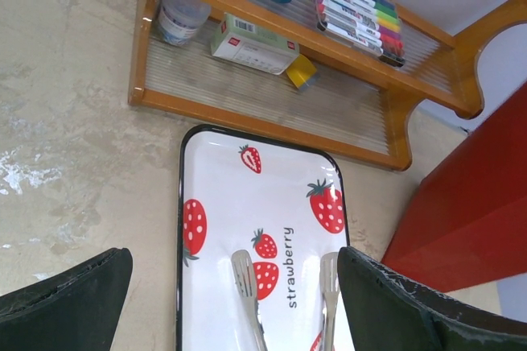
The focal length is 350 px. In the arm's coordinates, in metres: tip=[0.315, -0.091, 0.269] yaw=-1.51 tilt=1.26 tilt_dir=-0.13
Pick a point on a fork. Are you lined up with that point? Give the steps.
Fork: at (244, 271)
Spot straight below the gripper: (117, 296)
Gap right in the picture ~ 0.147 m
Gap up in the picture ~ 0.036 m
Picture right, in the arm's axes = (cos(yaw), sin(yaw)) = (cos(-1.51), sin(-1.51)) = (0.061, -0.998)
Picture up, in the arm's axes = (-sin(yaw), cos(yaw)) = (0.998, 0.061)
Move = gap right * picture right + gap up * picture up = 0.147 * (0.061, -0.998) + 0.036 * (0.998, 0.061) = (0.045, -0.145) m
New position = tip + move = (0.315, -0.091) + (0.045, -0.145) = (0.360, -0.236) m
Distance to move = sqrt(0.045**2 + (-0.145)**2) = 0.152 m
Lined up (within 0.02 m)? 0.152 >= 0.02, so no
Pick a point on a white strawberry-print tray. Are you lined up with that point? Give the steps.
White strawberry-print tray: at (263, 204)
Spot straight below the gripper: (117, 296)
Gap right in the picture ~ 0.174 m
Gap up in the picture ~ 0.129 m
Picture right, in the arm's axes = (cos(yaw), sin(yaw)) = (cos(-1.51), sin(-1.51)) = (0.061, -0.998)
Picture up, in the arm's axes = (-sin(yaw), cos(yaw)) = (0.998, 0.061)
Move = gap right * picture right + gap up * picture up = 0.174 * (0.061, -0.998) + 0.129 * (0.998, 0.061) = (0.139, -0.166) m
New position = tip + move = (0.315, -0.091) + (0.139, -0.166) = (0.454, -0.257) m
Distance to move = sqrt(0.139**2 + (-0.166)**2) = 0.217 m
Lined up (within 0.02 m)? 0.217 >= 0.02, so no
